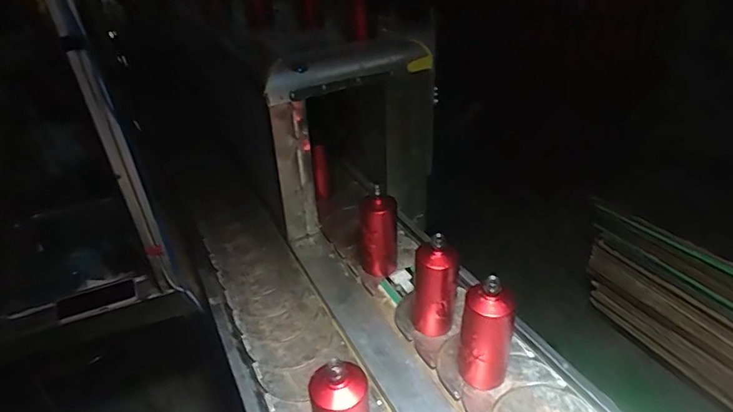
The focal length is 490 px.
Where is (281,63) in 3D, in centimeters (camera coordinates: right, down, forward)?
(-19.6, -32.9, 113.4)

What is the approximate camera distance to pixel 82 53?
88.4cm

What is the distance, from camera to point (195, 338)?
5.704 ft

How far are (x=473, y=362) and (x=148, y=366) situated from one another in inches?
51.15

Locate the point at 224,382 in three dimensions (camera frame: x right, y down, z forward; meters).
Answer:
(-0.483, 0.602, 1.665)

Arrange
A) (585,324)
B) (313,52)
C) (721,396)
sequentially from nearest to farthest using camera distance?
1. (313,52)
2. (721,396)
3. (585,324)

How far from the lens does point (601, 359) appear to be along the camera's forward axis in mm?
1846

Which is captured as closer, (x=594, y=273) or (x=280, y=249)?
(x=280, y=249)

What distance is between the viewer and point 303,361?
37.70 inches

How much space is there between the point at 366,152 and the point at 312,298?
53.0cm

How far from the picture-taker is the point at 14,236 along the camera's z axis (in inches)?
60.78

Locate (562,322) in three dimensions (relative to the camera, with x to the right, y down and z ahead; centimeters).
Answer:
(81.0, 48.2, 202.5)

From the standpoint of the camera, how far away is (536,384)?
0.880 meters

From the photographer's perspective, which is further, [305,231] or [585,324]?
[585,324]

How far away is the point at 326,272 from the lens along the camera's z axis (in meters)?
1.168

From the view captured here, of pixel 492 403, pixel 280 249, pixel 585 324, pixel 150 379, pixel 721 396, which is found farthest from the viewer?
pixel 585 324

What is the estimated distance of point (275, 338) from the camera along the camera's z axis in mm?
1012

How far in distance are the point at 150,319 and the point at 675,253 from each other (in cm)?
157.4

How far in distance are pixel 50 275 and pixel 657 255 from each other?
78.30 inches

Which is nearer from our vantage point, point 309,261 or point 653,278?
point 309,261

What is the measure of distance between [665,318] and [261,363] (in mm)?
1388

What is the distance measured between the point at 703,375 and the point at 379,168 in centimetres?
122.3

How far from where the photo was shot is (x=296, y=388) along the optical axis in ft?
2.963
